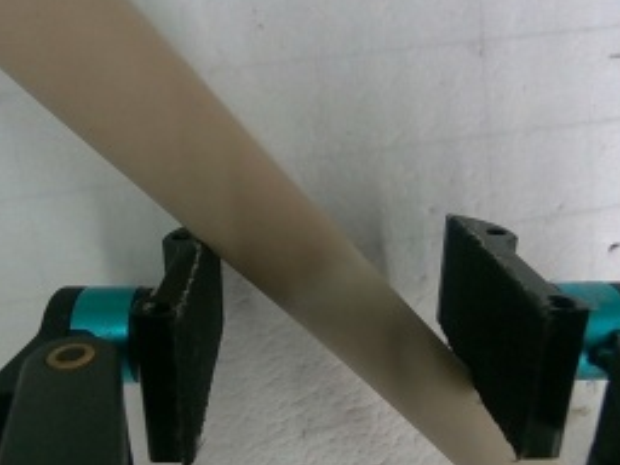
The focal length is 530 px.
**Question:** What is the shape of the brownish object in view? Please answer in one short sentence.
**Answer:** It is a long, straight band.

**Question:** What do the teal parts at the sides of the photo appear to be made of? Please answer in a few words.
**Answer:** Shiny, coloured metal

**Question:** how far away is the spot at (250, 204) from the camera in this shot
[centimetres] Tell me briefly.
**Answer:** 7.8cm or so.

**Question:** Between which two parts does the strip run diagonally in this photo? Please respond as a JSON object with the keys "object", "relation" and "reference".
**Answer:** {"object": "strip", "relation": "between", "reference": "the two gripper jaws"}

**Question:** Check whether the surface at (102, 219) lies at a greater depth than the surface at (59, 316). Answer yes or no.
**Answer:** Yes

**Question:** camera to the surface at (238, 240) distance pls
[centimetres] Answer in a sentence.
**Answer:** I'd estimate 7.9cm.

